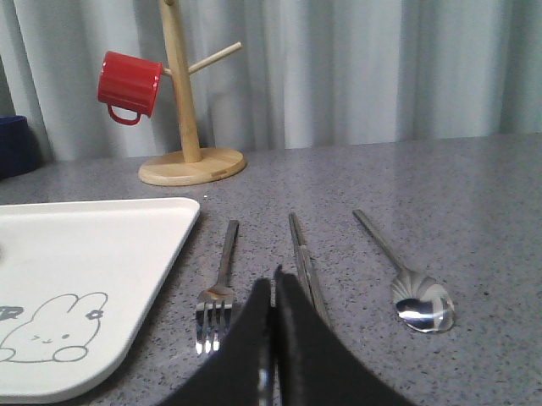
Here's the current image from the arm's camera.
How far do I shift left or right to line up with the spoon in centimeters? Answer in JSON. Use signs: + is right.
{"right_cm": 9.4}
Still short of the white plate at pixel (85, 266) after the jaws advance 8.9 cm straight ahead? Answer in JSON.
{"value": true}
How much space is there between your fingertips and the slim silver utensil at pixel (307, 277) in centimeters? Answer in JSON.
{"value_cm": 20.1}
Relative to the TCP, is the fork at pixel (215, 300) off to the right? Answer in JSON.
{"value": false}
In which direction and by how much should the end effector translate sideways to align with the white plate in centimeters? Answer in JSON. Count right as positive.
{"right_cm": -15.8}
